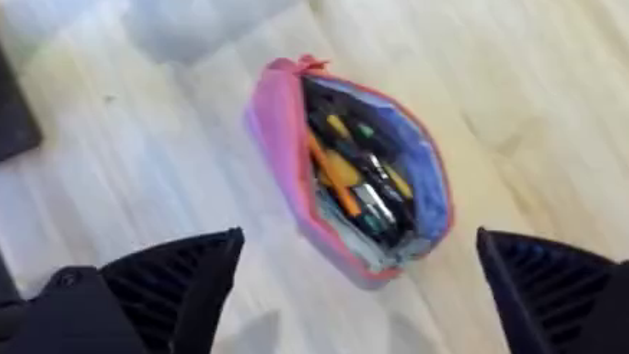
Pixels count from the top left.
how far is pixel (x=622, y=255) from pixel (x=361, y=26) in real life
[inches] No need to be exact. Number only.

14

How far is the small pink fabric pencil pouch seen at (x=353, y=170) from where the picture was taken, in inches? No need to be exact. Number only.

19

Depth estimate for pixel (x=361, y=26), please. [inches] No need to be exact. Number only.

22

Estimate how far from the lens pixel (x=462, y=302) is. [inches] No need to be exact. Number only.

20

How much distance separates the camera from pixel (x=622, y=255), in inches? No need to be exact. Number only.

21

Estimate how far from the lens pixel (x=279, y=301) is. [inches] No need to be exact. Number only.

19

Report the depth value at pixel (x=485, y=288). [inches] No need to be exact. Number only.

20

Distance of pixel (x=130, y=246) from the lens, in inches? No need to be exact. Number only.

19

